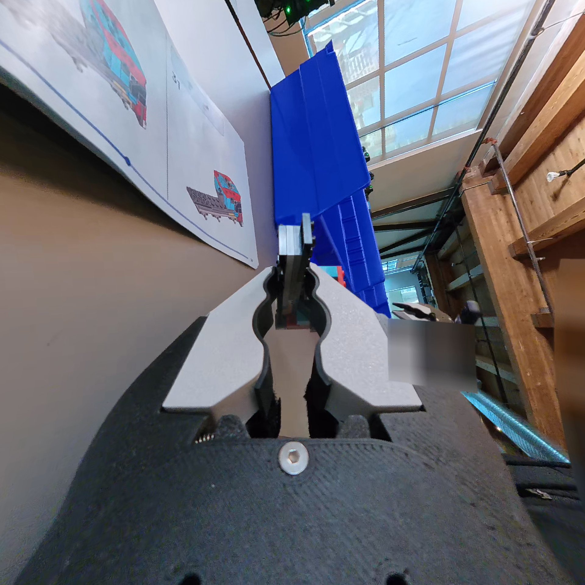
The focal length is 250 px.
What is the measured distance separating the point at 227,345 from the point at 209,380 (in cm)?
1.4

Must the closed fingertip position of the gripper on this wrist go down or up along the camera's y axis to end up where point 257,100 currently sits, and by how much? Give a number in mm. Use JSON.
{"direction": "up", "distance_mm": 226}

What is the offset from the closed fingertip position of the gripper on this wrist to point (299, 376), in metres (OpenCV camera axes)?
(0.007, 0.100, 0.095)

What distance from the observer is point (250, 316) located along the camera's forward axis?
94 millimetres

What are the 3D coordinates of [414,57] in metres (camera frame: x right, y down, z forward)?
(1.315, -2.542, 2.651)

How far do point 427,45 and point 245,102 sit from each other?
3.594 meters

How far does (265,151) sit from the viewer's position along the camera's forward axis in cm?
29.6

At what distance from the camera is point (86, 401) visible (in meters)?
0.077

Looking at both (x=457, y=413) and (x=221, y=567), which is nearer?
(x=221, y=567)

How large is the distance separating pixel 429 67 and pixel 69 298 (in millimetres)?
4052

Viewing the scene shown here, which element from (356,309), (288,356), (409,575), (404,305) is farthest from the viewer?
(404,305)

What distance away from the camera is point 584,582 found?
0.214 meters

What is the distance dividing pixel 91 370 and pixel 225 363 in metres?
0.046

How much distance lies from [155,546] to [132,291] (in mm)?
85

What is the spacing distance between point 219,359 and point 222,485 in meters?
0.036

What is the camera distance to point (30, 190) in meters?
0.075

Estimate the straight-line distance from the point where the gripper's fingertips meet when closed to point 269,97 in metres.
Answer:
0.348

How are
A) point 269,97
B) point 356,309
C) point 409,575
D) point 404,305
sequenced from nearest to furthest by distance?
point 409,575 < point 356,309 < point 269,97 < point 404,305

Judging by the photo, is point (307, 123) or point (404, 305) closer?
point (307, 123)

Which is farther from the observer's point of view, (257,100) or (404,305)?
(404,305)

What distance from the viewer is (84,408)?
0.076 metres

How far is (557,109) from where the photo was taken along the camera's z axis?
274.8 cm

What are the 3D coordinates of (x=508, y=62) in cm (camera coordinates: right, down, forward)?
(246.7, -262.0, 280.1)

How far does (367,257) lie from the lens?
421 millimetres

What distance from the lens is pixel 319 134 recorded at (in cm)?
28.2

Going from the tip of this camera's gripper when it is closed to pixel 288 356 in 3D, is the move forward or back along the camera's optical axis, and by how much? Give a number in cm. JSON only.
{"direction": "forward", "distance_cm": 8.1}

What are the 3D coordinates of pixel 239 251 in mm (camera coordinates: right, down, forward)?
(-40, -31, 185)
